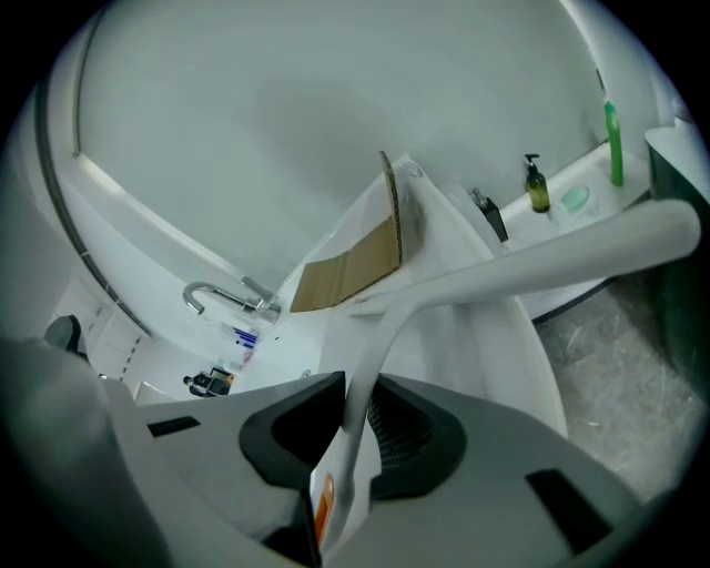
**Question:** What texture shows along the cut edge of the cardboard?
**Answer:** Corrugated ridges

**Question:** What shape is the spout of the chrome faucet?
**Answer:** A curved hook

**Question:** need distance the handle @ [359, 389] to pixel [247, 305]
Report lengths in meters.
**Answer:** Roughly 0.459 m.

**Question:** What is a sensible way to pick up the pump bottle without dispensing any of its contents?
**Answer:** Grip it around its body and avoid pressing the pump top.

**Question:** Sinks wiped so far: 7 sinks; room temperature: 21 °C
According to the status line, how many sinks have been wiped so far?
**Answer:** 7 sinks

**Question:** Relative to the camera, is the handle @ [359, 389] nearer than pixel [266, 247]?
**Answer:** Yes.

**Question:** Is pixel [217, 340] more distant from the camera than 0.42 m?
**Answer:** Yes.

